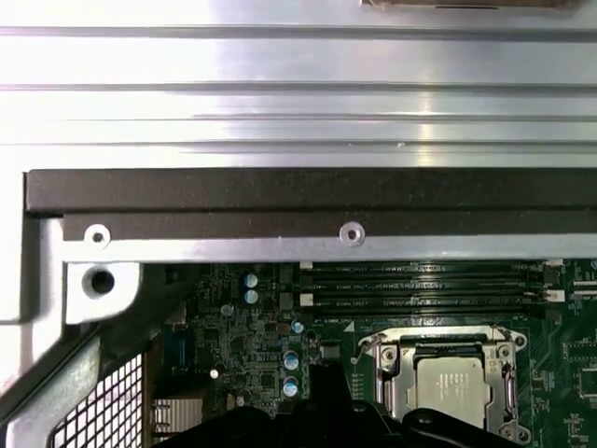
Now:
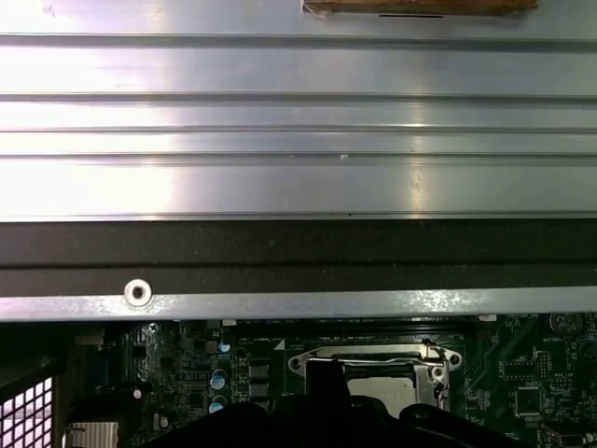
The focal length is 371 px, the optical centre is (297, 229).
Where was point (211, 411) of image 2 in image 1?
[285, 391]
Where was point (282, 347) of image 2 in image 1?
[351, 329]
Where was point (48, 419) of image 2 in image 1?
[139, 395]
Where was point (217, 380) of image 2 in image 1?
[291, 360]
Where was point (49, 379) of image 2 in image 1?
[139, 355]
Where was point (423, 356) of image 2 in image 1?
[489, 337]
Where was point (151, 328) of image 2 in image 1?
[224, 310]
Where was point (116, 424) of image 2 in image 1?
[200, 401]
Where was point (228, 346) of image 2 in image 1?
[301, 327]
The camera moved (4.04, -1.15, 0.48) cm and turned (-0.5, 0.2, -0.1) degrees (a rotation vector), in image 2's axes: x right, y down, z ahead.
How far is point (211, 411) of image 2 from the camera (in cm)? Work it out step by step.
In image 1: (285, 391)
Lens distortion: small
With the camera's turn undone = (285, 391) rotated by (0.5, -0.2, 0.1) degrees = (283, 387)
Parallax in x = 283 − 211 = 72 px
Pixels from centre = 283 − 297 = -14 px
Depth = (focal length × move right − pixels from centre × move ahead) / parallax = (371 × 4.04 − (-14) × 0.48) / 72 = (1498.84 − (-6.72)) / 72 = 1505.56 / 72 = 20.9 cm
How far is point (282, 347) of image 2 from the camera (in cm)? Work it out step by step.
In image 1: (351, 329)
Lens distortion: small
With the camera's turn undone = (351, 329) rotated by (0.5, -0.2, 0.1) degrees = (349, 326)
Parallax in x = 349 − 282 = 67 px
Pixels from centre = 349 − 297 = 52 px
Depth = (focal length × move right − pixels from centre × move ahead) / parallax = (371 × 4.04 − 52 × 0.48) / 67 = (1498.84 − 24.96) / 67 = 1473.88 / 67 = 22.0 cm
